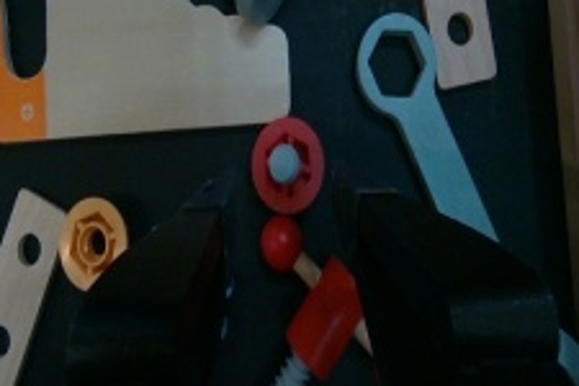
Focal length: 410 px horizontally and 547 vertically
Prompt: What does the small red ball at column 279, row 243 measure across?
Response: I'd estimate 1.7 cm.

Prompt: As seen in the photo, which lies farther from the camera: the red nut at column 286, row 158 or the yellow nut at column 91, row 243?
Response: The yellow nut is further.

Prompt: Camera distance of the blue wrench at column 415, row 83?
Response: Maybe 19.3 cm.

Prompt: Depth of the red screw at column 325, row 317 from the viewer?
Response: Its depth is about 17.5 cm.

